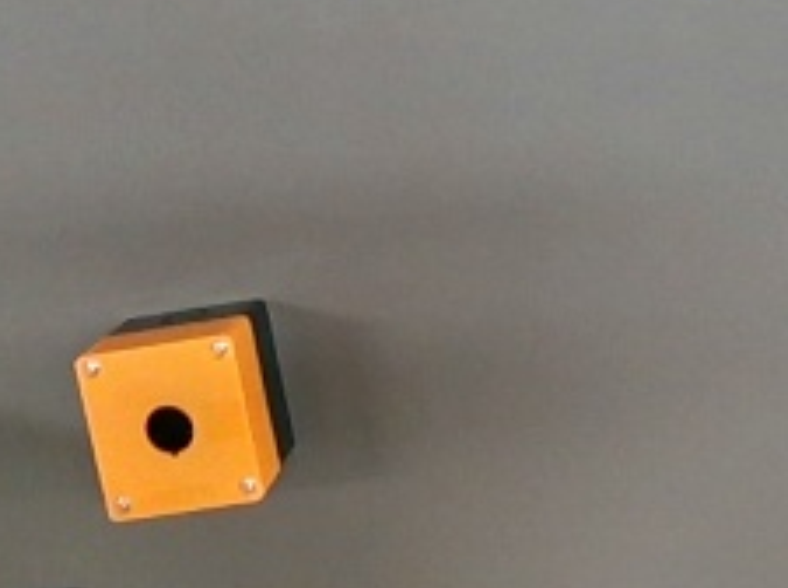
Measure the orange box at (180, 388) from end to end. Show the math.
Real size ~ 8.8 cm
Opposite edges: (165, 316), (206, 508)
Size in pixels = sqrt((206 - 165)**2 + (508 - 316)**2) = 196 px
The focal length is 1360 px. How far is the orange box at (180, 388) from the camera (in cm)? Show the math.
Depth = focal length * real size / size in pixels = 1360 * 8.8 / 196 = 61.1 cm
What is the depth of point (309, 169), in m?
0.645
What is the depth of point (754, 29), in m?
0.630
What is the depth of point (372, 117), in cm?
64.1
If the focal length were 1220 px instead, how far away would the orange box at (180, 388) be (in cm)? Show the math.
Depth = focal length * real size / size in pixels = 1220 * 8.8 / 196 = 54.8 cm
